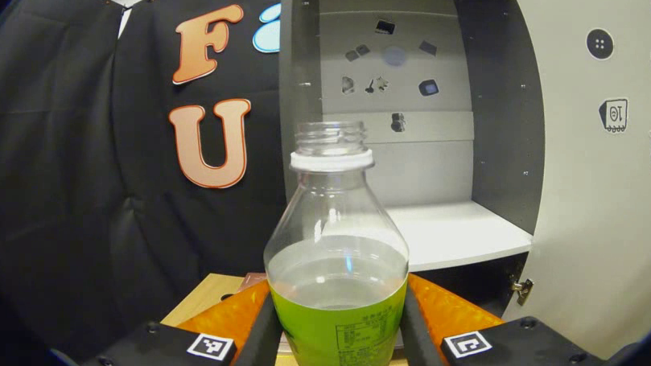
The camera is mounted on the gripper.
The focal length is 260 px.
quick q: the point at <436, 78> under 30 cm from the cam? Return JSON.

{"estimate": false}

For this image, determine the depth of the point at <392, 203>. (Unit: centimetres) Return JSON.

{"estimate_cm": 60}

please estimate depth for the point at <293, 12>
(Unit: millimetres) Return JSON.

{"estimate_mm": 258}

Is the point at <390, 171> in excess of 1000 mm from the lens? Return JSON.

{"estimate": false}

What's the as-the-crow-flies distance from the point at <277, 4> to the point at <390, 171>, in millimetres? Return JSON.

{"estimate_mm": 726}

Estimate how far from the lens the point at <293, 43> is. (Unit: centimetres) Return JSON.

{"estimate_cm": 27}

